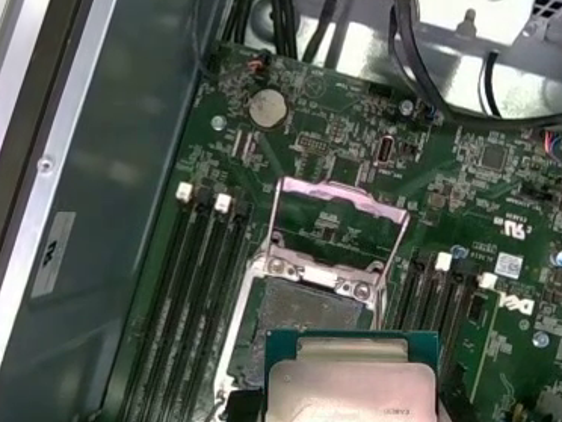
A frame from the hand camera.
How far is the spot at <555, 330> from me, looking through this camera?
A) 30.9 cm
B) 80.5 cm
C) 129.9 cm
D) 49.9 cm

A) 30.9 cm

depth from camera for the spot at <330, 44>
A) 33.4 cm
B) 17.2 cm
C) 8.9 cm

A) 33.4 cm

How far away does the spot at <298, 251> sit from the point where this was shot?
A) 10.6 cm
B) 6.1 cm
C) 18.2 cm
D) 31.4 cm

D) 31.4 cm

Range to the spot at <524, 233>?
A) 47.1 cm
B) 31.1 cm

B) 31.1 cm

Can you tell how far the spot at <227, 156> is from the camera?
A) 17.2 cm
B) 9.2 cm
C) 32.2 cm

C) 32.2 cm

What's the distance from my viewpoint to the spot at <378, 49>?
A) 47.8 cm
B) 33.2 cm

B) 33.2 cm

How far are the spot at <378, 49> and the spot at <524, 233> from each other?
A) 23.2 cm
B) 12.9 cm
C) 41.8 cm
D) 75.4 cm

B) 12.9 cm

